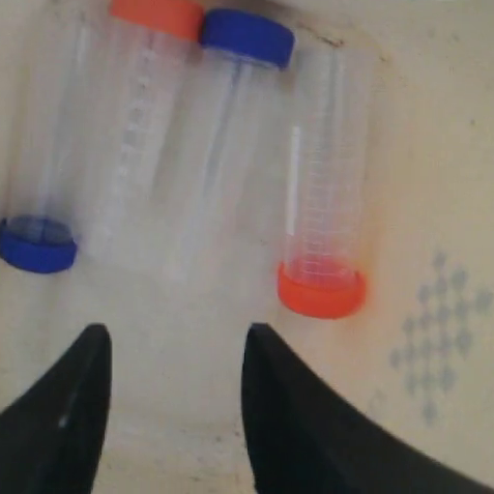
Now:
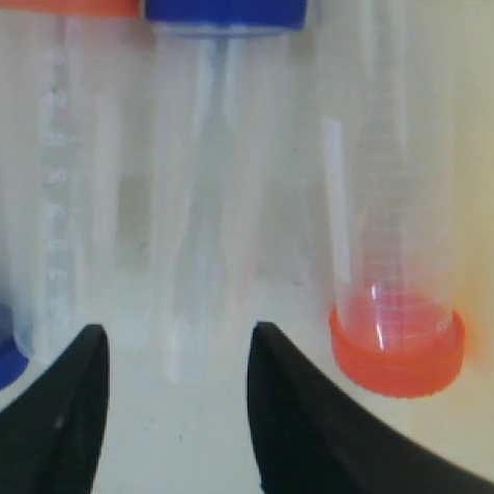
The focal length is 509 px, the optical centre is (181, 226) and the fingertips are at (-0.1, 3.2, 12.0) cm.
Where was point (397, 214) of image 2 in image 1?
[327, 197]
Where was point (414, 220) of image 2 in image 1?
[337, 202]
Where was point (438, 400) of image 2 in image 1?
[339, 325]
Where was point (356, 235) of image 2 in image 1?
[301, 207]
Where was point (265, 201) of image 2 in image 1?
[250, 178]
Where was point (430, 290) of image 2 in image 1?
[341, 250]
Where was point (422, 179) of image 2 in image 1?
[345, 178]
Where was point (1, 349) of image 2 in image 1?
[63, 242]
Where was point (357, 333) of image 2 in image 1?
[293, 271]
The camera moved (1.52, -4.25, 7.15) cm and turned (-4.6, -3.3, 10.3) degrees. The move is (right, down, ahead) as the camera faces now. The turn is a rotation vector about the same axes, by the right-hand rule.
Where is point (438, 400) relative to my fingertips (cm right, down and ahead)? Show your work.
In image 1: (339, 325)
Lens distortion: small
With the camera's turn undone = (339, 325) rotated by (4.6, 3.3, -10.3) degrees = (382, 252)
Disparity in y = 252 - 400 = -148 px
Pixels from centre = 252 - 226 = 26 px
Depth = (focal length * move down - pixels from centre * move ahead) / disparity = (509 * (-4.25) - 26 * 7.15) / (-148) = (-2163.25 - 185.9) / (-148) = -2349.15 / (-148) = 15.9 cm
Right of the camera = (x - centre x) * depth / focal length = (438 - 181) * 15.9 / 509 = 8.0 cm
Down from the camera = (y - centre y) * depth / focal length = (400 - 226) * 15.9 / 509 = 5.4 cm
From the fingertips = (right, down, depth) - fingertips = (8.0, 5.4, 15.9) - (-0.1, 3.2, 12.0) = (8.1, 2.2, 3.9) cm
Between the fingers? no
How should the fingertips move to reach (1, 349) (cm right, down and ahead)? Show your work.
In image 1: (63, 242)
Lens distortion: small
With the camera's turn undone = (63, 242) rotated by (4.6, 3.3, -10.3) degrees = (95, 219)
Disparity in y = 219 - 349 = -130 px
Pixels from centre = 219 - 226 = -7 px
Depth = (focal length * move down - pixels from centre * move ahead) / disparity = (509 * (-4.25) - (-7) * 7.15) / (-130) = (-2163.25 - (-50.05)) / (-130) = -2113.2 / (-130) = 16.3 cm
Right of the camera = (x - centre x) * depth / focal length = (1 - 181) * 16.3 / 509 = -5.8 cm
Down from the camera = (y - centre y) * depth / focal length = (349 - 226) * 16.3 / 509 = 3.9 cm
From the fingertips = (right, down, depth) - fingertips = (-5.8, 3.9, 16.3) - (-0.1, 3.2, 12.0) = (-5.7, 0.7, 4.3) cm
Between the fingers? no
